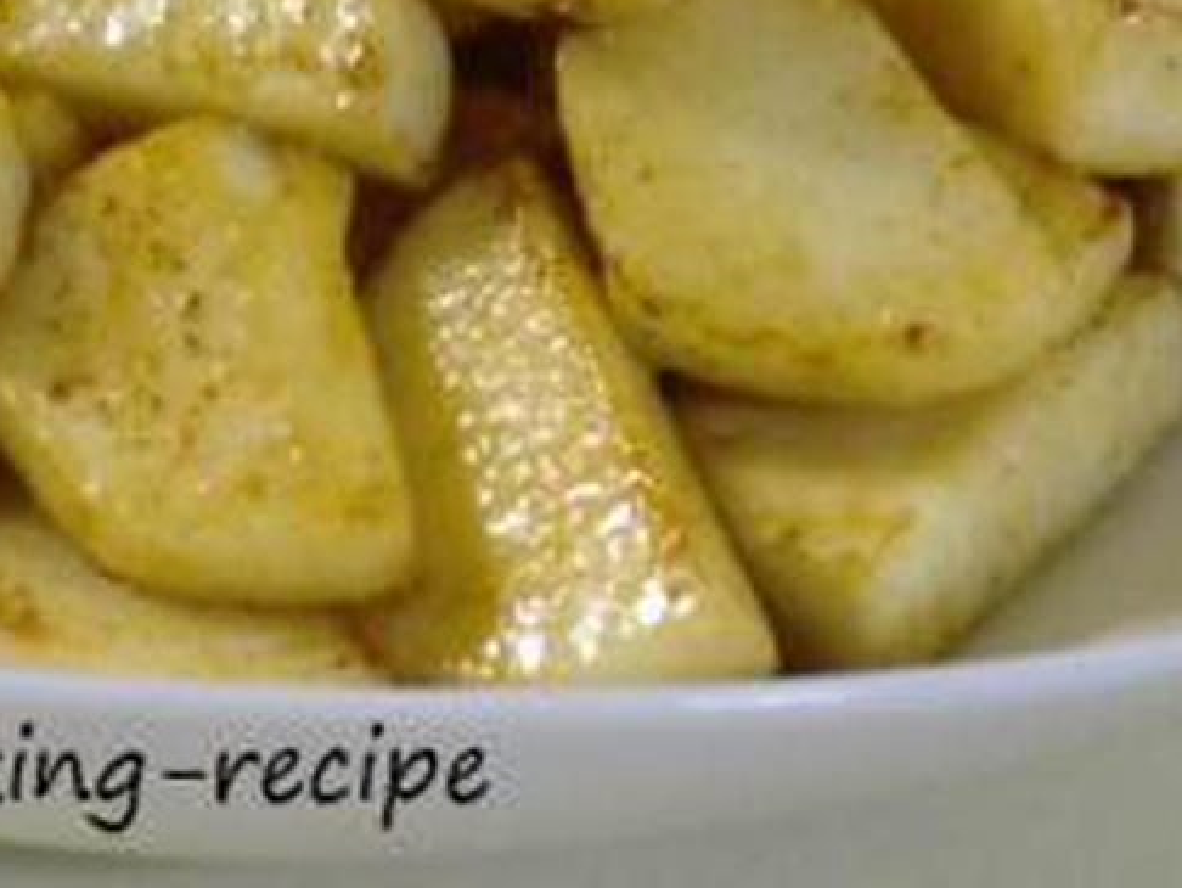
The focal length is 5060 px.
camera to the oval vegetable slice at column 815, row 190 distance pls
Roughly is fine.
36 cm
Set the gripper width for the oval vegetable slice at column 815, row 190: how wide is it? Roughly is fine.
3 cm
